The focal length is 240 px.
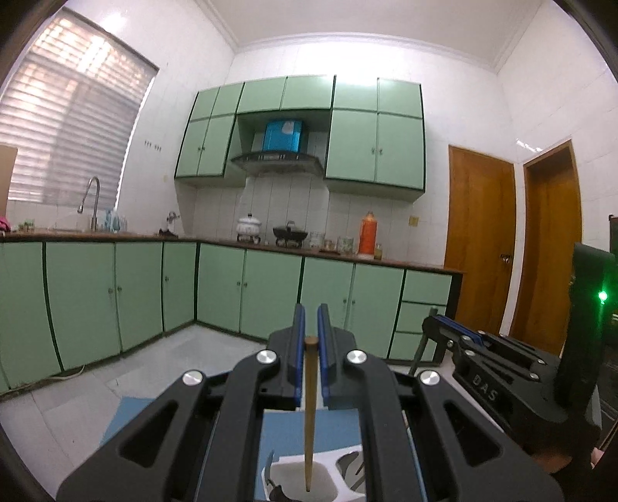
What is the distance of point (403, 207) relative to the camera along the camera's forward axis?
207.0 cm

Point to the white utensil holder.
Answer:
[328, 461]

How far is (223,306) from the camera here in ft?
6.070

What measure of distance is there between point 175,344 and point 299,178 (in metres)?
1.846

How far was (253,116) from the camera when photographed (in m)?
1.926

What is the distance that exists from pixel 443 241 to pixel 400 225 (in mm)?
458

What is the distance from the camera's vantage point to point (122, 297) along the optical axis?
1.086 metres

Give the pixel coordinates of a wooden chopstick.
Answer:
(309, 416)

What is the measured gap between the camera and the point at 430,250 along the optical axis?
203.0 centimetres

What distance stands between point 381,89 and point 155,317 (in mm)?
2553

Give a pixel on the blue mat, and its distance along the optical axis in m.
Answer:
(340, 432), 0.365 m

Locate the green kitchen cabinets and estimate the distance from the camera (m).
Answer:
(247,297), 1.801 m

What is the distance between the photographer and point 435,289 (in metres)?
1.520

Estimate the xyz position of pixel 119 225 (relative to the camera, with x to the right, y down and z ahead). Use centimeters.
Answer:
(-151.9, -23.0, 143.2)

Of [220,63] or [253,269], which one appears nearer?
[253,269]

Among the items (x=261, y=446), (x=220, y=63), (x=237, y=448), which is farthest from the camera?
(x=220, y=63)

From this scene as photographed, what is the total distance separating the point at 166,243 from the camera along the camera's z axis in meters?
1.484

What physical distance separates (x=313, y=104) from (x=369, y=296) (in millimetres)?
1632

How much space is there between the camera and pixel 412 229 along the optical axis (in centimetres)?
206.0

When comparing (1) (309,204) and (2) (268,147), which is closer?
(2) (268,147)

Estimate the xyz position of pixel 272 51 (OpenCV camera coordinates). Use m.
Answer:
(-0.502, -2.689, 2.273)
